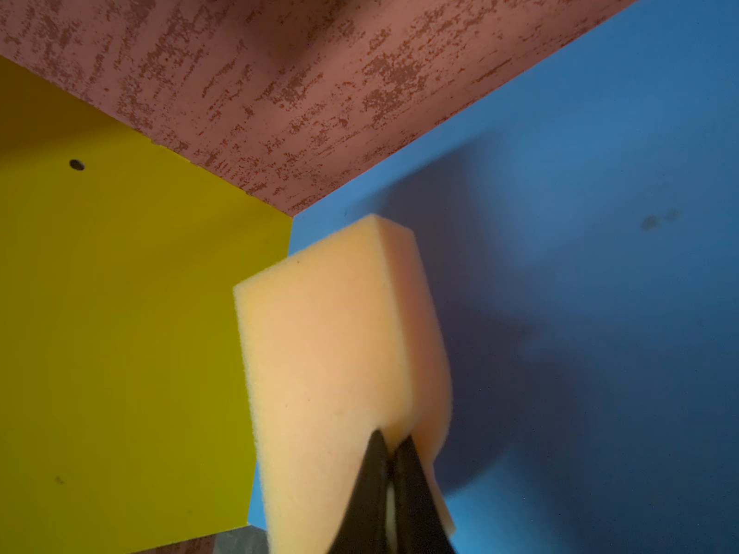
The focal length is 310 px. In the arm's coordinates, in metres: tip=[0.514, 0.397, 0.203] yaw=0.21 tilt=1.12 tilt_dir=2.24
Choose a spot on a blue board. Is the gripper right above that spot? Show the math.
Blue board: pixel (618, 204)
Going straight down, the gripper lands at: (451, 445)
Gap right in the image ≈ 0.074 m
Gap up in the image ≈ 0.070 m
Image right, in the arm's axes = (cos(yaw), sin(yaw)) = (cos(0.21), sin(0.21)) = (0.978, 0.208)
Image up, in the arm's axes = (-sin(yaw), cos(yaw)) = (-0.208, 0.978)
Move = gap right × image right + gap up × image up = 0.074 × (0.978, 0.208) + 0.070 × (-0.208, 0.978) = (0.058, 0.084) m
New position = tip + move = (0.514, 0.397) + (0.058, 0.084) = (0.572, 0.481) m
Length of the move = √(0.058² + 0.084²) = 0.102 m
Lined up (within 0.02 m)? 0.102 ≥ 0.02, so no
